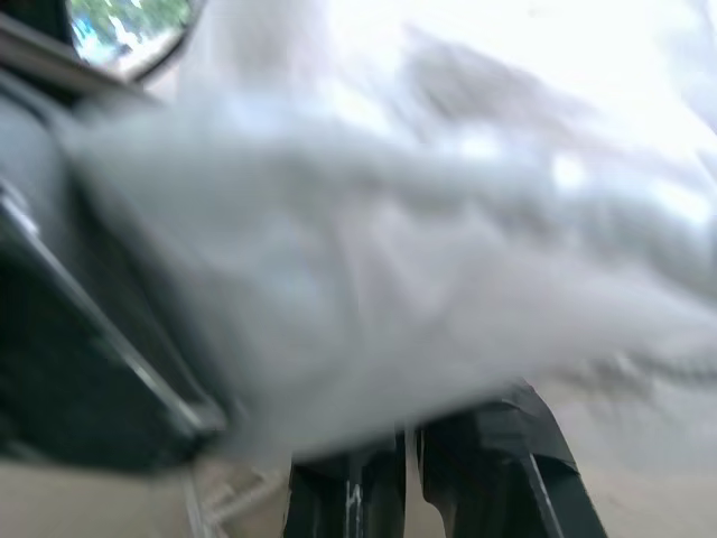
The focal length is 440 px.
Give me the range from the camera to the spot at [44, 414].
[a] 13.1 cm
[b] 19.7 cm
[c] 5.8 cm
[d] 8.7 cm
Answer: [c] 5.8 cm
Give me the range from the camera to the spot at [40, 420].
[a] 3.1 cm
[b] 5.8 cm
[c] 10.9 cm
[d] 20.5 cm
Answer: [b] 5.8 cm
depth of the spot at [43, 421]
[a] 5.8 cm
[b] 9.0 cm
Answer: [a] 5.8 cm
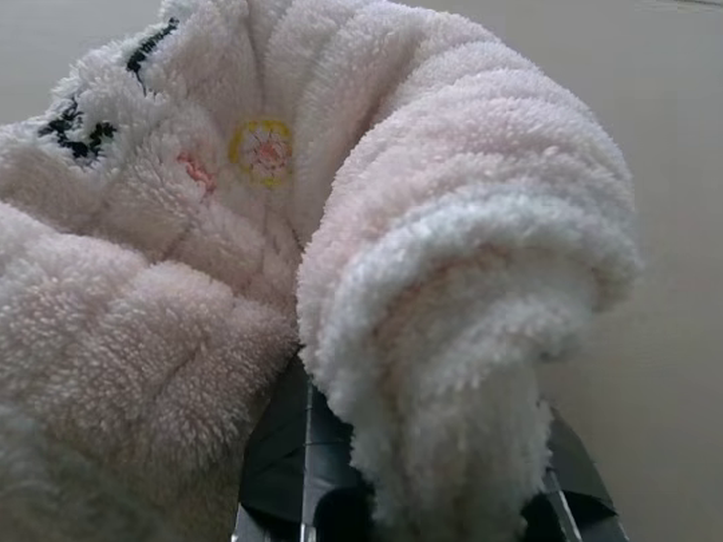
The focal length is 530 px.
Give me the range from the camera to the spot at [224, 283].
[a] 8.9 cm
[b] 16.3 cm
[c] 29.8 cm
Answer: [a] 8.9 cm
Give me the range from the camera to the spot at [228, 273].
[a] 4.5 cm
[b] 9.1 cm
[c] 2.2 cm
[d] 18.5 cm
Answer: [b] 9.1 cm
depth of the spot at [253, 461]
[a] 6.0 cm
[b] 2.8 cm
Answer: [a] 6.0 cm
